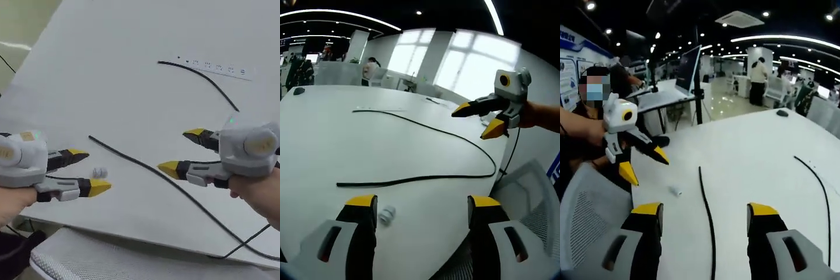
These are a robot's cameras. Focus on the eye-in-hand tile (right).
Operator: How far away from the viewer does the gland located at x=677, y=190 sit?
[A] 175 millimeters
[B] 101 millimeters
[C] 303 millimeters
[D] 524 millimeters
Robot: [C]
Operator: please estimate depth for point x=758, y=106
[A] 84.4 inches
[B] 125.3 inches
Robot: [B]
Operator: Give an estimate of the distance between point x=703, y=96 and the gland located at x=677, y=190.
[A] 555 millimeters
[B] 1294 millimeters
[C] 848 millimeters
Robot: [A]
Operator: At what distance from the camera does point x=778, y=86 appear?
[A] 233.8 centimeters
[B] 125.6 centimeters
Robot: [A]
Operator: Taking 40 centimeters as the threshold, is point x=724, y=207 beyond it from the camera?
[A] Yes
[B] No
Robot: [B]
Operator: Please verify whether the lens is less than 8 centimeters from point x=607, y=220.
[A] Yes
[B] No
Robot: [B]
